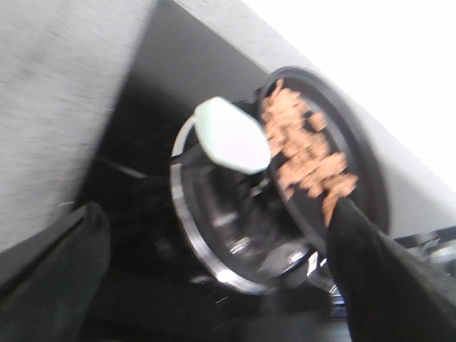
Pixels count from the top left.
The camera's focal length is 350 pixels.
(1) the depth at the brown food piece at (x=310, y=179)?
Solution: 29.0 centimetres
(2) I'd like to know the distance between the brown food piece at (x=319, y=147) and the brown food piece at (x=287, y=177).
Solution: 6.0 centimetres
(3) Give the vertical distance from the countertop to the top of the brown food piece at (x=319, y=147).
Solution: 7.4 centimetres
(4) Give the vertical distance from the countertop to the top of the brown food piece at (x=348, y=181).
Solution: 7.3 centimetres
